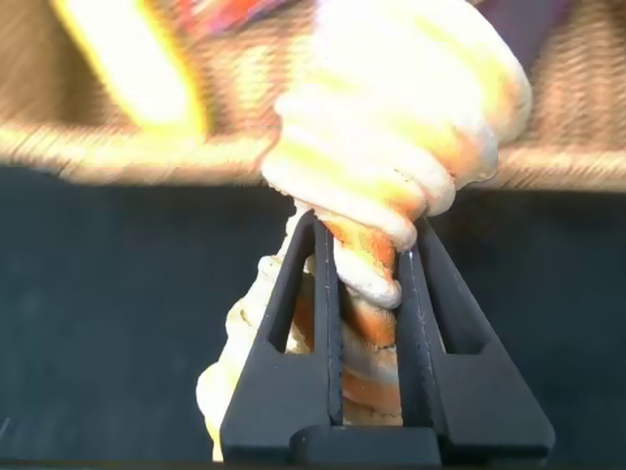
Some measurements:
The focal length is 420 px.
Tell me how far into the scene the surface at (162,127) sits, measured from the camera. Roughly 0.205 m.
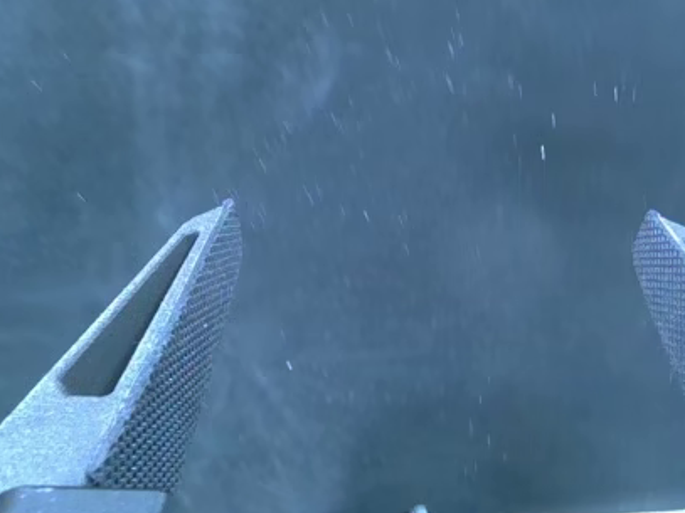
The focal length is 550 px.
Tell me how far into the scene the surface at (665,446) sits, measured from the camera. Roughly 0.287 m.
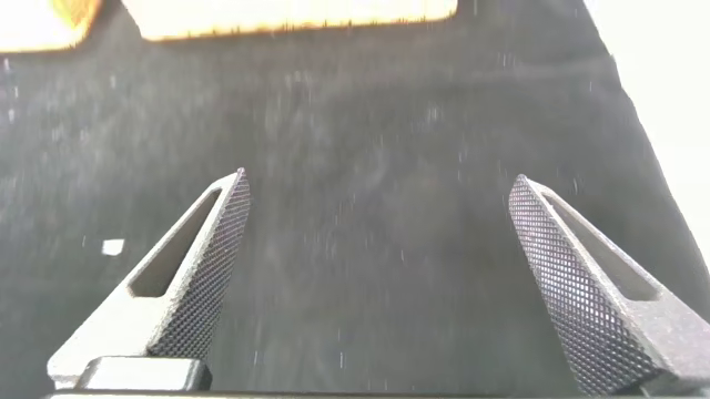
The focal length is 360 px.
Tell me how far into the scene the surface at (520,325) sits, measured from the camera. Roughly 0.267 m.
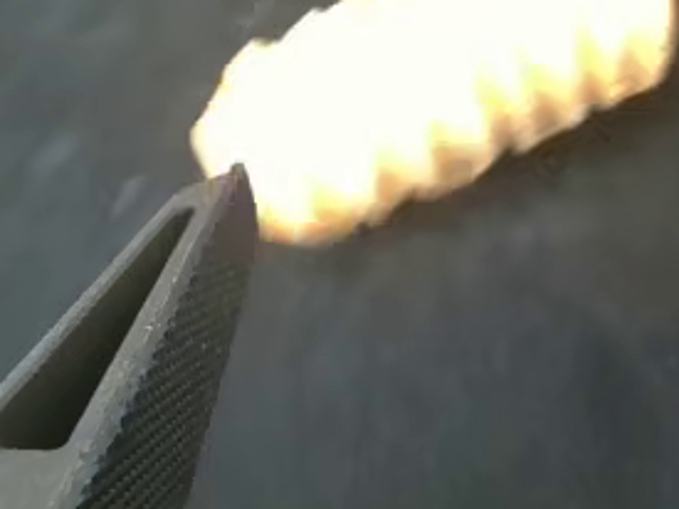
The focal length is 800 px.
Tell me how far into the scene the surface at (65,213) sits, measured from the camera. Roughly 0.284 m.
